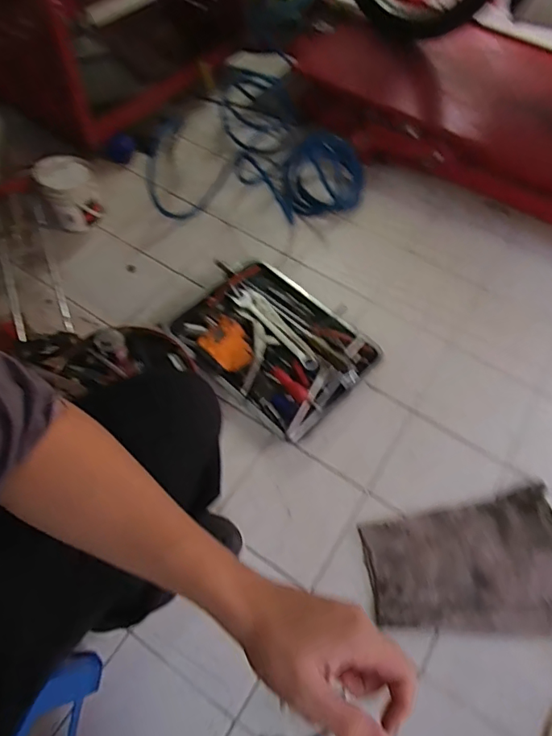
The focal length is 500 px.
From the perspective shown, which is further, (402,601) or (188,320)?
(188,320)

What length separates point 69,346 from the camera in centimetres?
93.2

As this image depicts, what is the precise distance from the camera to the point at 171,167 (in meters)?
1.239

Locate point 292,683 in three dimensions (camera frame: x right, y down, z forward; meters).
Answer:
(0.010, 0.196, 0.319)

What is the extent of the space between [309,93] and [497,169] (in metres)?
0.559

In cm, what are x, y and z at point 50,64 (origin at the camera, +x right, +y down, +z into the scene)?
(-51.0, -68.7, 110.7)

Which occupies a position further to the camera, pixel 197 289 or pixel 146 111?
pixel 146 111

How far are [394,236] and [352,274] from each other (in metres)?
0.165

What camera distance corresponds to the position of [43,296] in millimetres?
1056

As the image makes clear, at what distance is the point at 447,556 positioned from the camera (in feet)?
2.781

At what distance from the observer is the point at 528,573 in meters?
0.838

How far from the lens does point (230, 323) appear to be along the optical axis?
94.5cm

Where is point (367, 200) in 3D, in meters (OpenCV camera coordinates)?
(0.234, -0.429, 1.255)

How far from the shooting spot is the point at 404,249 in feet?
3.947

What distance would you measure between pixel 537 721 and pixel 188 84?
5.117ft

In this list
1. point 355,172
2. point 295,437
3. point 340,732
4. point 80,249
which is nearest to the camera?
point 340,732

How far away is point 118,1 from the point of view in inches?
55.29

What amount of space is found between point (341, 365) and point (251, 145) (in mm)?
667

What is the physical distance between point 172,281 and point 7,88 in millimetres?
593

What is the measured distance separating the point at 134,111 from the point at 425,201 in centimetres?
80.0

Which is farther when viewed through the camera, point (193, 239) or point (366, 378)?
point (193, 239)

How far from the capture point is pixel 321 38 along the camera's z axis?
1358mm

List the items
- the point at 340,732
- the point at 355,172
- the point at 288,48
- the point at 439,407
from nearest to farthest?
the point at 340,732 → the point at 439,407 → the point at 355,172 → the point at 288,48
